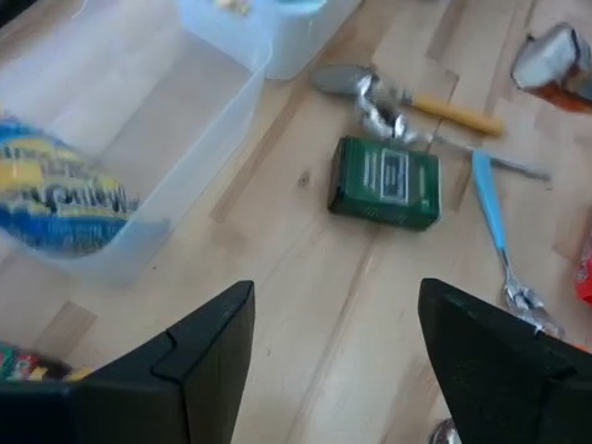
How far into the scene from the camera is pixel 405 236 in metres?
0.321

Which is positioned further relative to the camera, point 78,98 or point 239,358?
point 78,98

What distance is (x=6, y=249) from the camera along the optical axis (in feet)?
0.863

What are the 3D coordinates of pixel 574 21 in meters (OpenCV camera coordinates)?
(0.344, -0.248, 0.486)

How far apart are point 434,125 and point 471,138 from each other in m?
0.038

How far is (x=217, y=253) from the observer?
28.8 centimetres

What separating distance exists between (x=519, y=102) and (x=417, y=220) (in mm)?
213

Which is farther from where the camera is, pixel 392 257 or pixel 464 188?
pixel 464 188

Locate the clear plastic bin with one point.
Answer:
(138, 136)

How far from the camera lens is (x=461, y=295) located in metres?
0.093

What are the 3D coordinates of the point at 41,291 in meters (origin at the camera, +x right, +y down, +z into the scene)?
(-0.164, 0.045, 0.257)

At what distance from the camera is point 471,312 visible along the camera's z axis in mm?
82

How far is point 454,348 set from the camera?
8.5 centimetres

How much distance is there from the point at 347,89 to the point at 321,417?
0.273 meters

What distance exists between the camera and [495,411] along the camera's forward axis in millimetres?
71

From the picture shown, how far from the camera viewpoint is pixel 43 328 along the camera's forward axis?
24.8cm

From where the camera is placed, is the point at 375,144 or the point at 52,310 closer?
the point at 52,310

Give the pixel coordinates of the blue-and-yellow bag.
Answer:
[21, 185]
